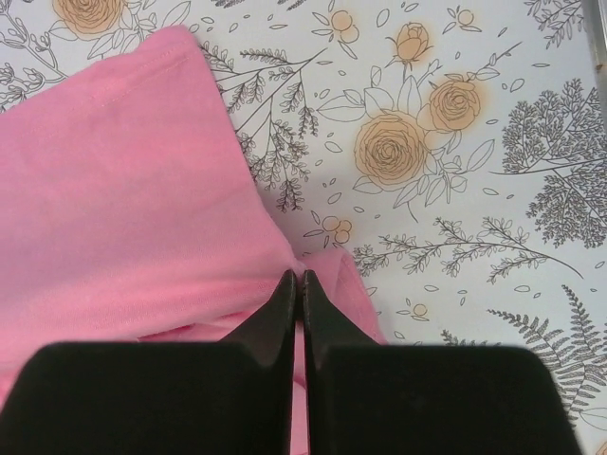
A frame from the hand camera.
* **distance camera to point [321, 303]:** 107 mm.
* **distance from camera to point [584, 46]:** 190 mm.
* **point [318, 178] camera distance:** 206 mm.
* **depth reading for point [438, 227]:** 207 mm.
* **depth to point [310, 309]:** 102 mm.
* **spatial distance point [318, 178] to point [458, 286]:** 101 mm.
